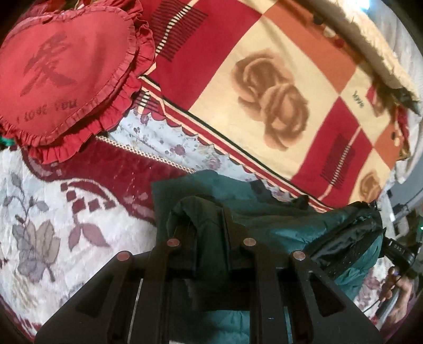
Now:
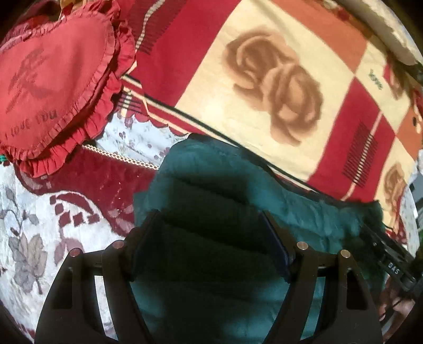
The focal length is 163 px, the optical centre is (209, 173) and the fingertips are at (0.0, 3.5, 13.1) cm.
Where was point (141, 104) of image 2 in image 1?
[158, 105]
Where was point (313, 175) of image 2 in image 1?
[296, 176]
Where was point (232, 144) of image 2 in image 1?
[232, 146]
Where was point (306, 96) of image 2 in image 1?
[295, 111]
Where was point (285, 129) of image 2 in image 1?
[275, 136]
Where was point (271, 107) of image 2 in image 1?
[267, 118]
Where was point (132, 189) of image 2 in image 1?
[145, 178]
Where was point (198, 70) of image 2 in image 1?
[211, 82]
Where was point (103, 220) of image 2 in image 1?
[119, 206]
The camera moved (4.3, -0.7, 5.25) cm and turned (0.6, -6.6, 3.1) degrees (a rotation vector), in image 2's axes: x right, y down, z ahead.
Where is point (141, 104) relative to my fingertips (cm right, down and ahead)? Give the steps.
Same point in image 1: (158, 105)
Lens distortion: too large to triangulate
Depth by eye ≈ 23.9 cm
Right of the camera ≈ -11.5 cm
Down from the camera ≈ -11.5 cm
From the fingertips = (right, down, depth) − fingertips = (-11.5, -11.5, 23.9) − (0.0, 3.5, 13.1) = (-11.5, -15.0, 10.8) cm
If I closed now, would that point be between the fingertips? no
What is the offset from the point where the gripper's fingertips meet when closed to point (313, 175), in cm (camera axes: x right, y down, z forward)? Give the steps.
Same point in image 1: (296, 176)
Lens distortion: too large to triangulate
Depth by eye ≈ 26.8 cm
Right of the camera ≈ 20.0 cm
Down from the camera ≈ 0.4 cm
From the fingertips = (right, down, depth) − fingertips = (20.0, 0.4, 26.8) − (0.0, 3.5, 13.1) = (20.0, -3.1, 13.7) cm
If I closed now, would that point be between the fingertips? no
